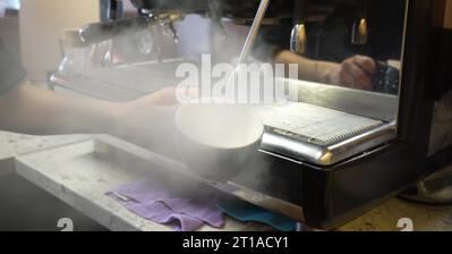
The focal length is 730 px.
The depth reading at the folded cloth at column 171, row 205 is 1053 millimeters.
